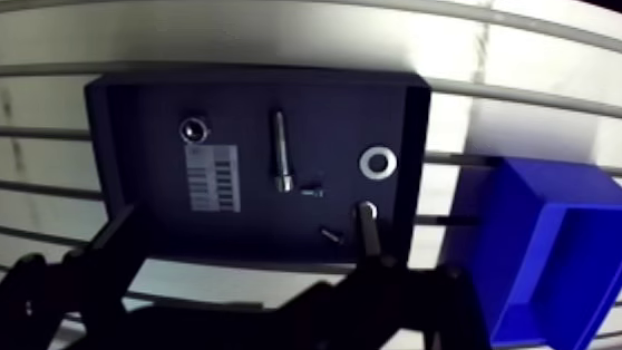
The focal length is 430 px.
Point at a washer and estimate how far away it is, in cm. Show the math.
Location: (378, 151)
Edges: (359, 163), (396, 163)
Apparent size = 396 - 359 = 37 px
True size ≈ 2.4 cm
Depth = focal length * true size / apparent size = 430 * 2.4 / 37 = 27.9 cm
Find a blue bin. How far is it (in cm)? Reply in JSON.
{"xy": [565, 224], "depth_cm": 30.9}
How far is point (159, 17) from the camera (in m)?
0.242
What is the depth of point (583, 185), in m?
0.244
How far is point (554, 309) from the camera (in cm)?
31.6
